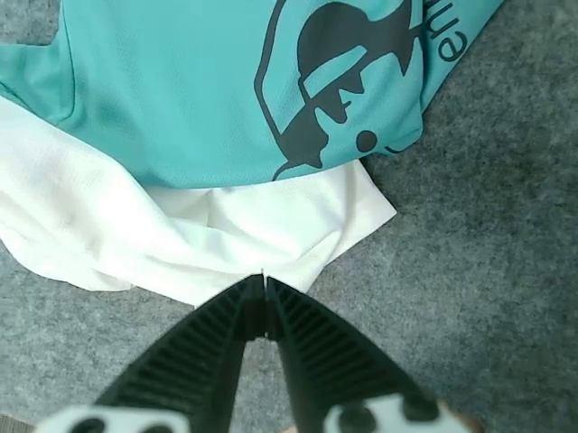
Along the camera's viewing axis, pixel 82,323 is 0.24 m out.
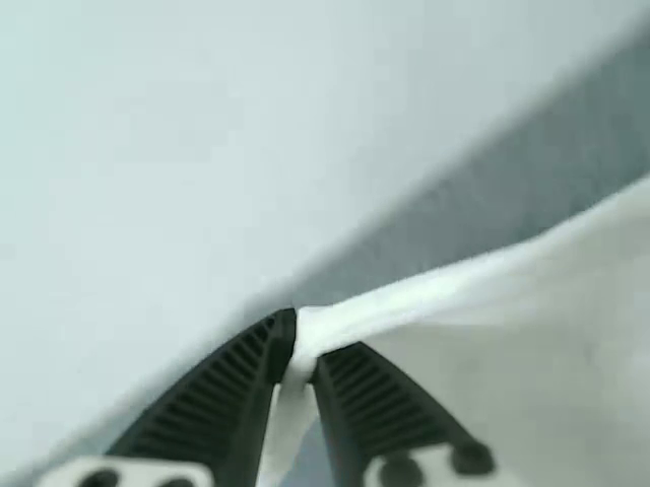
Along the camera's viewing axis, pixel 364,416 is 0.09 m out.
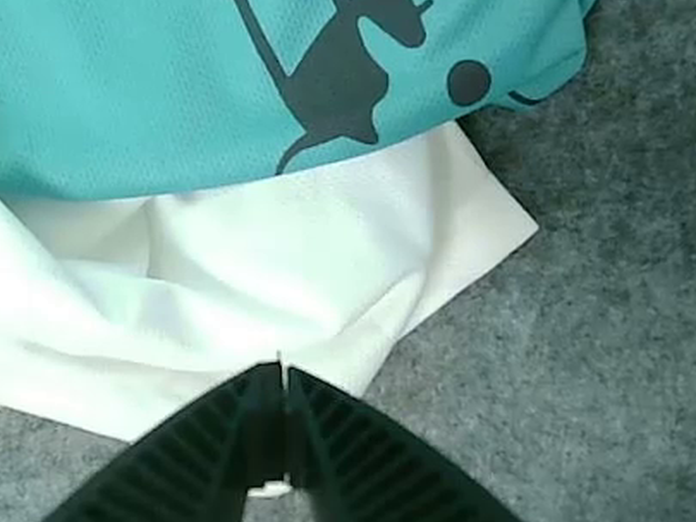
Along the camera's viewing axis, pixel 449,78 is 0.16 m out.
